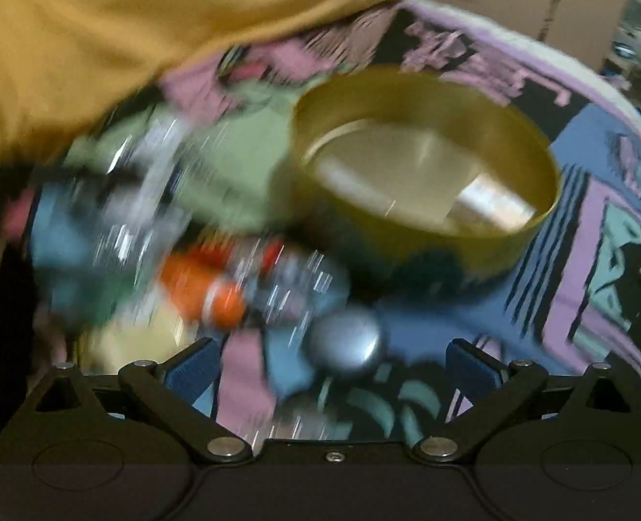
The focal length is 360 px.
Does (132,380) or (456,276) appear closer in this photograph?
(132,380)

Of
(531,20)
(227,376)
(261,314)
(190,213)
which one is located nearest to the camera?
(227,376)

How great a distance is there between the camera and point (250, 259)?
0.284 metres

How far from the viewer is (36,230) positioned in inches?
11.73

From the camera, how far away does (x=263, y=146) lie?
395 mm

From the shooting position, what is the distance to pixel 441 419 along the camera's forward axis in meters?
0.233

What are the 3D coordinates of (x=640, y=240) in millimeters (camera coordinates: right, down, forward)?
(440, -25, 352)

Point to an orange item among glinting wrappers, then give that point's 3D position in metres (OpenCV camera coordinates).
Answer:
[210, 287], at (-0.079, 0.020, 0.251)

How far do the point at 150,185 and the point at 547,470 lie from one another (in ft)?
0.929

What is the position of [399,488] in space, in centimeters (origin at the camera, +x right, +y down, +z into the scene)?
(1.2, 3.5, 4.6)

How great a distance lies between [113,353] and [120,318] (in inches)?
0.99

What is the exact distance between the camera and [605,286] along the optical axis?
30.9 cm

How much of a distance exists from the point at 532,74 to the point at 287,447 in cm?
83.2

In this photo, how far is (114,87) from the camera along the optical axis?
1.315ft

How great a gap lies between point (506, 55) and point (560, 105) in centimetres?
20.7

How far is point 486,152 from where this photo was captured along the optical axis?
1.301 feet

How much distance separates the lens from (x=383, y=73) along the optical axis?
1.267 feet

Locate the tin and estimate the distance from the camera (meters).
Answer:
[424,161], 0.405 meters

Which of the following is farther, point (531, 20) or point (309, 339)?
point (531, 20)
